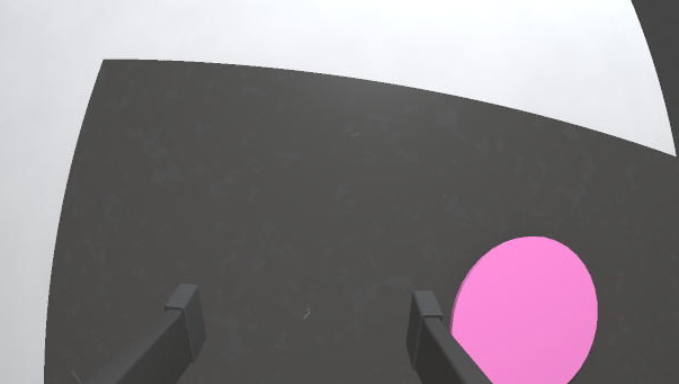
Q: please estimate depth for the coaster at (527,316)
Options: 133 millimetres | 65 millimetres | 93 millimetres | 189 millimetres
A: 189 millimetres
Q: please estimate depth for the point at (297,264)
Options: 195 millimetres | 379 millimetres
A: 195 millimetres
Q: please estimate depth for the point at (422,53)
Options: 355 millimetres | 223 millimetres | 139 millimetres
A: 223 millimetres
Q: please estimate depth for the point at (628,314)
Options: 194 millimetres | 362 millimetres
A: 194 millimetres
